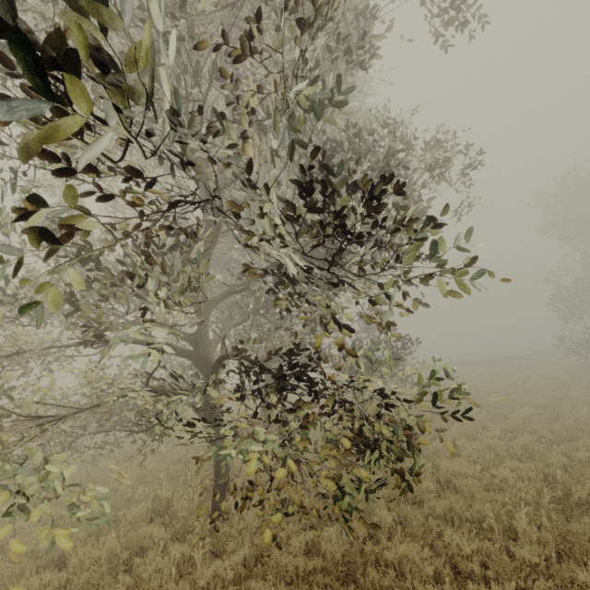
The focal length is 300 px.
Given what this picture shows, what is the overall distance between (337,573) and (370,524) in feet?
3.85

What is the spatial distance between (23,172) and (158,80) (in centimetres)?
283

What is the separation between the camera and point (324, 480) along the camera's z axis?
3.33 meters

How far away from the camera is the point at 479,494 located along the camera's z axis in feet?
20.5

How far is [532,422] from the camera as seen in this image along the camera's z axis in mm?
11562

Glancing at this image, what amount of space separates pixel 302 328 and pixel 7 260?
6106 millimetres

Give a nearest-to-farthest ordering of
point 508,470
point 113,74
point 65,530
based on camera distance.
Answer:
point 113,74 → point 65,530 → point 508,470

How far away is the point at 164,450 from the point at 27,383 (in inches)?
217

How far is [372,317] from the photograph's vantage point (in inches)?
102

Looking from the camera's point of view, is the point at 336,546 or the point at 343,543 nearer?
the point at 336,546

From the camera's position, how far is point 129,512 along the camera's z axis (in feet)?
21.7

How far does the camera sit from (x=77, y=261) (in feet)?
13.5

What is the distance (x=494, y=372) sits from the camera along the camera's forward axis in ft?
83.8

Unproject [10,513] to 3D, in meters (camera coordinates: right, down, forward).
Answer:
(-2.85, 2.19, 2.95)

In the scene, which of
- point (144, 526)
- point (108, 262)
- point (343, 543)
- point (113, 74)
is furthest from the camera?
point (108, 262)

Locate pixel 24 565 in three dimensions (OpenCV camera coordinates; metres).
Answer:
(-4.81, 4.81, 5.25)

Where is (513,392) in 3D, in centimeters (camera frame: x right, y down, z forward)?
(1293, 577, 1750)

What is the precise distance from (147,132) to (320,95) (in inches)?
55.9

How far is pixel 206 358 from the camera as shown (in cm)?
728

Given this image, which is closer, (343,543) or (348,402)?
(348,402)

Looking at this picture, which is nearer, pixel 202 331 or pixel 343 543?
pixel 343 543

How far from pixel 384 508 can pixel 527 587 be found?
257 cm

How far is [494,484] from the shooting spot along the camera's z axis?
6984 mm
